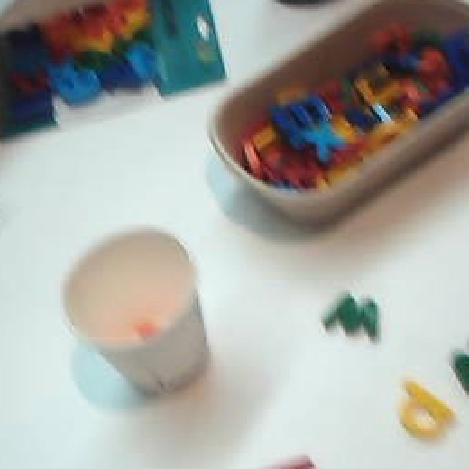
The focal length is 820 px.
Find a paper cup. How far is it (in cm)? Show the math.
Location: (128, 294)
Edges: (120, 235), (148, 391)
Apparent size = sqrt((148 - 120)**2 + (391 - 235)**2) = 158 px
Real size ~ 9.0 cm
Depth = focal length * real size / apparent size = 820 * 9.0 / 158 = 46.7 cm
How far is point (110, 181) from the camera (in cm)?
57.2
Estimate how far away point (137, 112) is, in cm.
60.0
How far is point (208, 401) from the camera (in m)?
0.468
